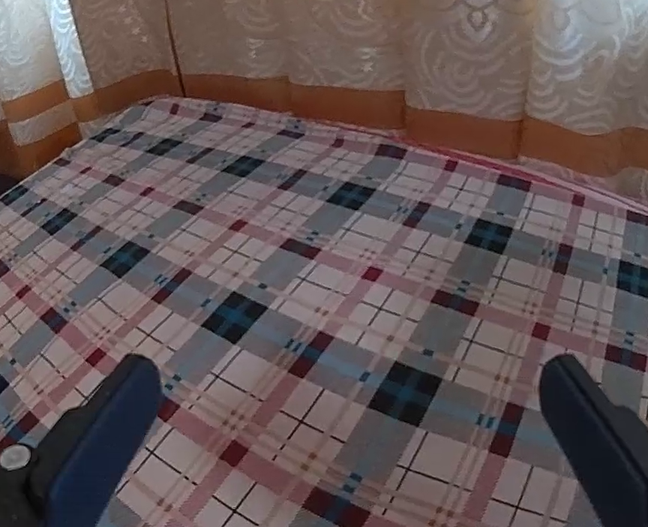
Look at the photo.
Input: What's the distance from my viewpoint to pixel (223, 268)?
Output: About 23.0 centimetres.
Input: Pixel (416, 213) closer than 10 centimetres to the lens?
Output: No.
Input: Quick check: how far is pixel (60, 411) from pixel (175, 92)?
Output: About 34.1 centimetres.
Input: checking depth order, pixel (253, 200) or pixel (576, 336) nearer the camera?
Output: Pixel (576, 336).
